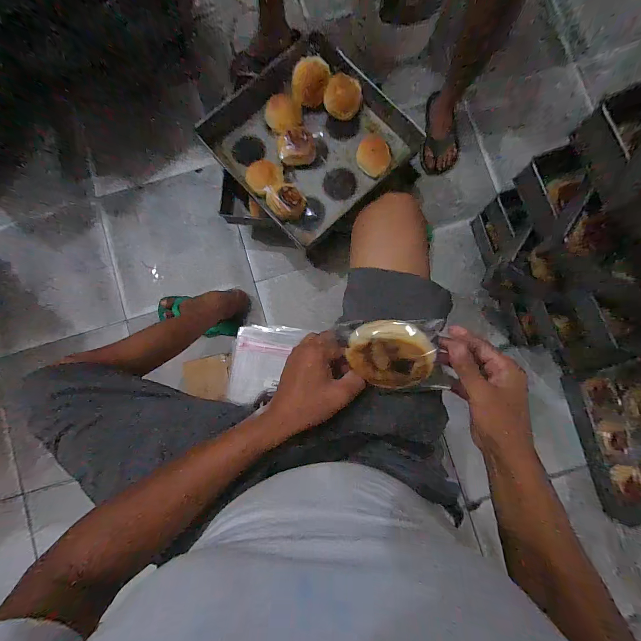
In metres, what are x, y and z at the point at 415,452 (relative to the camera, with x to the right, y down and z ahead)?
(0.115, 0.160, 0.362)

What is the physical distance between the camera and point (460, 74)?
0.89m

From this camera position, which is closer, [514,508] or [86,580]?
[86,580]

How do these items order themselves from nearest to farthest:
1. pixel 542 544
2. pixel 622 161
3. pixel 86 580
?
pixel 86 580 → pixel 542 544 → pixel 622 161

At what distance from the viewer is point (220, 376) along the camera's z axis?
508mm

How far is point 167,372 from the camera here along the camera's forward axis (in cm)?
66.4

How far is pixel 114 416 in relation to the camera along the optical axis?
471 mm

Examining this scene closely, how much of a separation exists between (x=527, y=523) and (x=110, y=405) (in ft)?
1.88

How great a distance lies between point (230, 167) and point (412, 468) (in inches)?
31.14

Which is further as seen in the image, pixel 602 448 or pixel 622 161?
pixel 602 448

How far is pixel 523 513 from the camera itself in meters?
0.31

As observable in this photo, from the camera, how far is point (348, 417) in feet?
1.22

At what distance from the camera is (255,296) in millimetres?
919

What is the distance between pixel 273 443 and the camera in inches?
12.51

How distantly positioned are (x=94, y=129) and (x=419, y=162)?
0.96m

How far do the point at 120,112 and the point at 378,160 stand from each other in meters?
0.76

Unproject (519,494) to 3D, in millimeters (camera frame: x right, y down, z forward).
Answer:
(209, 183, 314)

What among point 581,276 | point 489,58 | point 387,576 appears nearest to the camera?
point 387,576

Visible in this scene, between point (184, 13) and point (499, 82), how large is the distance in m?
0.95

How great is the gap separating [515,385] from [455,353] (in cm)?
7.3

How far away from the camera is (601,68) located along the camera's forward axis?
935 millimetres

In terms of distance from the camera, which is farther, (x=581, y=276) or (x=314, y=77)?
(x=314, y=77)

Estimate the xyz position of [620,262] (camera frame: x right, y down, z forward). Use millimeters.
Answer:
(521, -101, 518)
